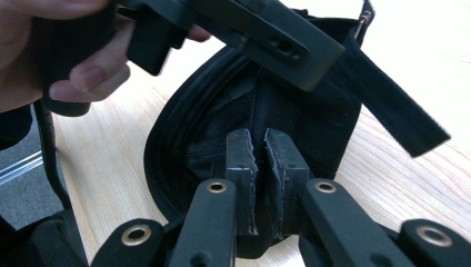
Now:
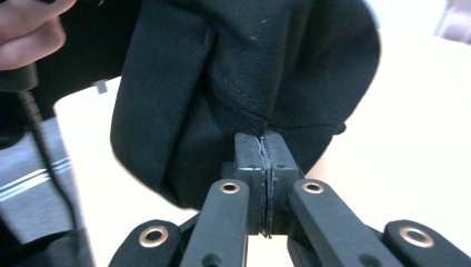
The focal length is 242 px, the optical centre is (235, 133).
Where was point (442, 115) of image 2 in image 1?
out of view
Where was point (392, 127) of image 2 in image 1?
[422, 91]
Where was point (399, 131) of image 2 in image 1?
[430, 95]
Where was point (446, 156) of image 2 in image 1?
out of view
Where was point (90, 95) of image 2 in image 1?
hidden
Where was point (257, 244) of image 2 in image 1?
hidden
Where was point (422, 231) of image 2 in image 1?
on the gripper
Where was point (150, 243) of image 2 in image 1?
on the gripper
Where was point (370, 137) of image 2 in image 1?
hidden
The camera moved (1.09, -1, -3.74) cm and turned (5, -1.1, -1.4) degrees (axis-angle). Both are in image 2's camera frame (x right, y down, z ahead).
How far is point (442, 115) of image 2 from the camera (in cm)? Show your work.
Same point in image 1: out of view, so can't triangulate
Estimated depth: about 28.0 cm
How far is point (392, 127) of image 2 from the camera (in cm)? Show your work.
Same point in image 1: (422, 91)
Lens distortion: small
With the camera's turn undone = (422, 91) rotated by (-5, 1.1, 1.4) degrees = (428, 117)
Parallax in x = 428 - 392 = 36 px
Pixels from centre = 428 - 235 = 193 px
Depth = (focal length * move right - pixels from centre * move ahead) / parallax = (242 * 1.09 - 193 * (-3.74)) / 36 = (263.78 - (-721.82)) / 36 = 985.6 / 36 = 27.4 cm
